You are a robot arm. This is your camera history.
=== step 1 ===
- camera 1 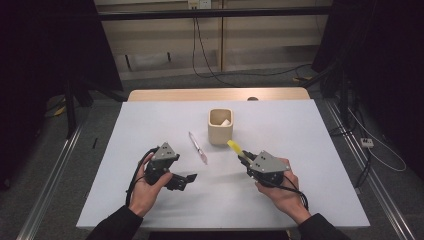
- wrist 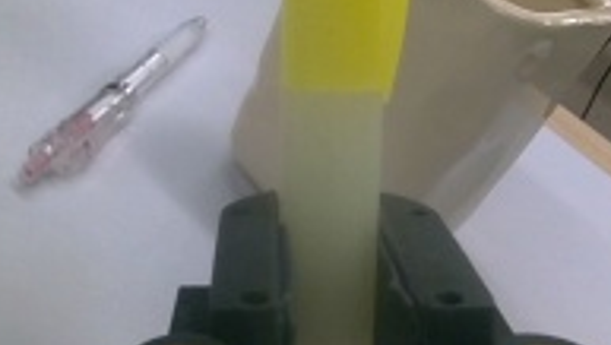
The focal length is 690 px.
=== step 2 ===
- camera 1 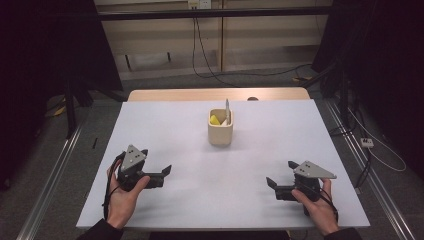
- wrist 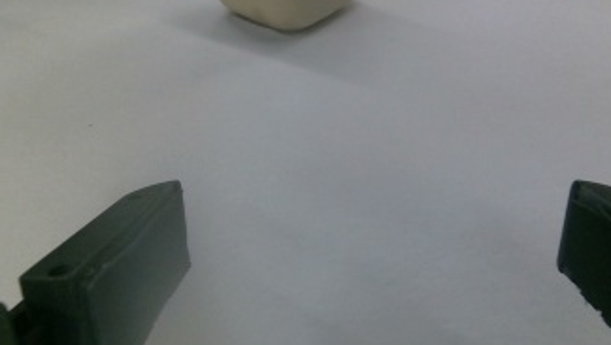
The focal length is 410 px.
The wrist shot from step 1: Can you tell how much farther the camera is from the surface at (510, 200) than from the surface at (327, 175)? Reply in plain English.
The camera's distance to the surface at (510, 200) is greater than its distance to the surface at (327, 175) by 9 inches.
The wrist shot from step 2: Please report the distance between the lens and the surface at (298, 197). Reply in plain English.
The surface at (298, 197) appears at a camera distance of 7 inches.
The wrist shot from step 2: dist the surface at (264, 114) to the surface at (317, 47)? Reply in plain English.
distance from the surface at (264, 114) to the surface at (317, 47) is roughly 3 inches
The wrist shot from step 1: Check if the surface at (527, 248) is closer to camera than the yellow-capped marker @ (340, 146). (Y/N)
N.
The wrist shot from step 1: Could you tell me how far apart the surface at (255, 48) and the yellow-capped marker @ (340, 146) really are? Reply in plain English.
A string stretched from the surface at (255, 48) to the yellow-capped marker @ (340, 146) would measure 10 inches.
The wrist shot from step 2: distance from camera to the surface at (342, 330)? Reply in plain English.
From the look of it, the surface at (342, 330) is 5 inches from the camera.
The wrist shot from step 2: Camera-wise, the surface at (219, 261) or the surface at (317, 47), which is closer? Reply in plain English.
For the surface at (219, 261) versus the surface at (317, 47), closer to the camera is the surface at (219, 261).
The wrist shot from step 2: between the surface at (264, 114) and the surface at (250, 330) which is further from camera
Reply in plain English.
Between the surface at (264, 114) and the surface at (250, 330), the greater distance from the camera belongs to the surface at (264, 114).
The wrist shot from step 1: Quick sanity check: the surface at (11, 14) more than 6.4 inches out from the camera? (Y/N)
Y.
